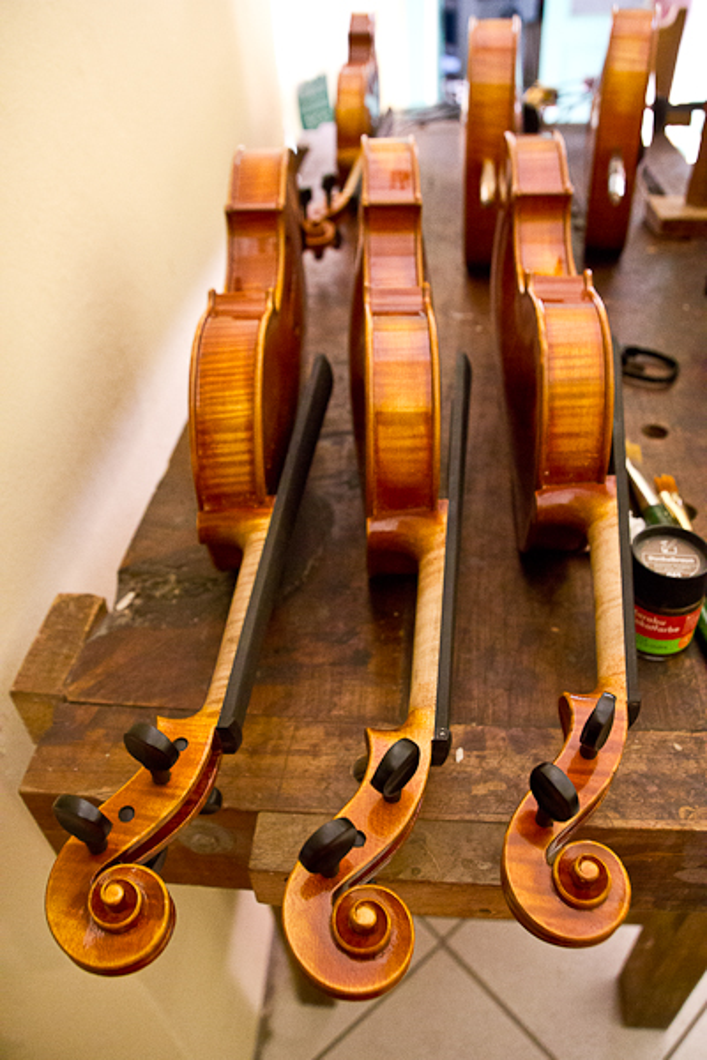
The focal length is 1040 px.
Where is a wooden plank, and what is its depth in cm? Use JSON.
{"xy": [53, 658], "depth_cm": 60.5}
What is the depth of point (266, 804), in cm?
53.5
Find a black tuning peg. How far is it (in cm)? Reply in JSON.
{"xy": [329, 847], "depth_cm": 40.4}
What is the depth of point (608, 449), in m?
0.574
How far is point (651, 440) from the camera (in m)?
0.730
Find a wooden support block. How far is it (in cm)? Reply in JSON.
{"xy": [412, 870], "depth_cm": 51.5}
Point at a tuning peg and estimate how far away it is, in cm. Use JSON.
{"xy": [152, 749], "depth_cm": 43.9}
